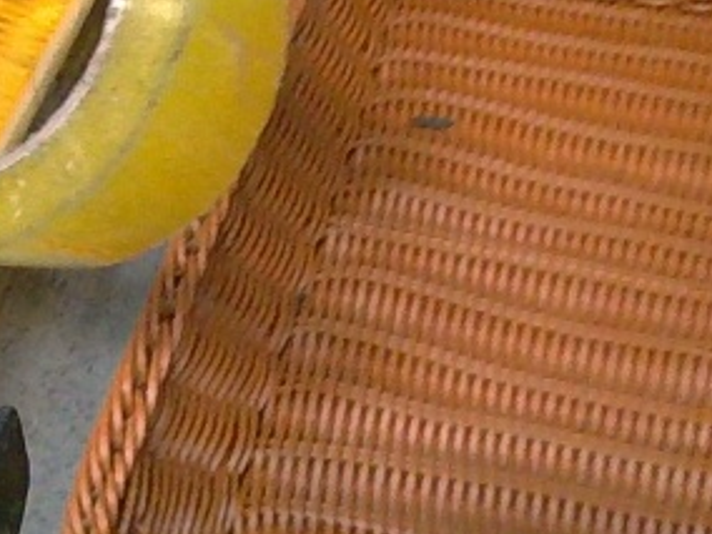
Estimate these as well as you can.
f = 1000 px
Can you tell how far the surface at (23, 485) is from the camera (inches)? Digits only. 4.0
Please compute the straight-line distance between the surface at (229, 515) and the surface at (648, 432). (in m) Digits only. 0.144
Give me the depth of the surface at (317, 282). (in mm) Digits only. 375
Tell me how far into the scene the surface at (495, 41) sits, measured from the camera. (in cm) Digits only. 42.7
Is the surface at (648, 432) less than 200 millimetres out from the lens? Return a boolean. false
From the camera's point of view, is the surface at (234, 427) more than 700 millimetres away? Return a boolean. false
